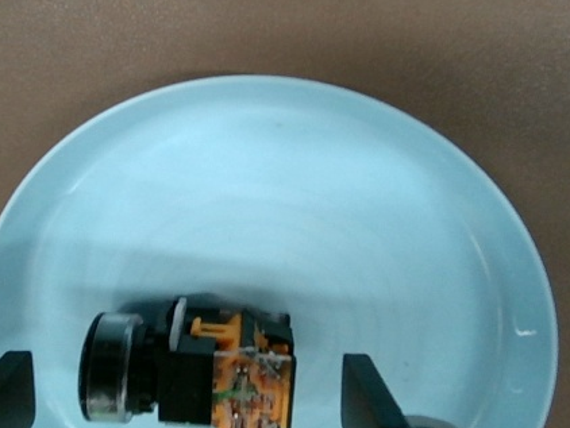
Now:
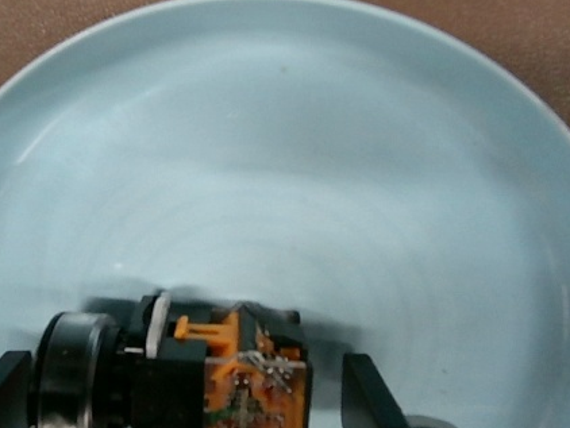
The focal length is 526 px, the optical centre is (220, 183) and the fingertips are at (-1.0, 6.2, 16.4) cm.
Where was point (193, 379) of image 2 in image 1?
[204, 368]
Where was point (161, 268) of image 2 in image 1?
[180, 276]
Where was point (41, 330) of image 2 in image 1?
[86, 326]
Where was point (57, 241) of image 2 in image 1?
[98, 253]
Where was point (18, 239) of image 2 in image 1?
[67, 251]
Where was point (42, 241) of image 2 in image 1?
[86, 253]
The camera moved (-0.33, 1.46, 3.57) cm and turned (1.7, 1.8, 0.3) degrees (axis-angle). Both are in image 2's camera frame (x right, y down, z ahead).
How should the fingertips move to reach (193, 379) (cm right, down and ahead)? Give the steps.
In image 1: (204, 368)
Lens distortion: small
With the camera's turn undone = (204, 368) rotated by (-1.7, -1.8, -0.3) degrees = (188, 386)
Disparity in y = 386 - 379 = 7 px, too small to triangulate
Estimated depth: about 12.1 cm
Right of the camera = (x - centre x) * depth / focal length = (193 - 220) * 12.1 / 526 = -0.6 cm
Down from the camera = (y - centre y) * depth / focal length = (379 - 183) * 12.1 / 526 = 4.5 cm
Offset = (right, down, depth) - fingertips = (-0.6, 4.5, 12.1) - (-1.0, 6.2, 16.4) = (0.4, -1.7, -4.3) cm
Would the fingertips close on that exact spot? no
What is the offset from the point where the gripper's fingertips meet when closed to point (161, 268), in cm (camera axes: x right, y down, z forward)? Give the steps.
In image 1: (180, 276)
Lens distortion: small
With the camera's turn undone = (180, 276) rotated by (-1.7, -1.8, -0.3) degrees = (164, 293)
Disparity in y = 293 - 268 = 25 px
Pixels from centre = 293 - 183 = 110 px
Depth = (focal length * move down - pixels from centre * move ahead) / disparity = (526 * 1.46 - 110 * 3.57) / 25 = (767.96 - 392.7) / 25 = 375.26 / 25 = 15.0 cm
Right of the camera = (x - centre x) * depth / focal length = (161 - 220) * 15.0 / 526 = -1.7 cm
Down from the camera = (y - centre y) * depth / focal length = (268 - 183) * 15.0 / 526 = 2.4 cm
Offset = (right, down, depth) - fingertips = (-1.7, 2.4, 15.0) - (-1.0, 6.2, 16.4) = (-0.7, -3.8, -1.4) cm
Would the fingertips close on that exact spot? no
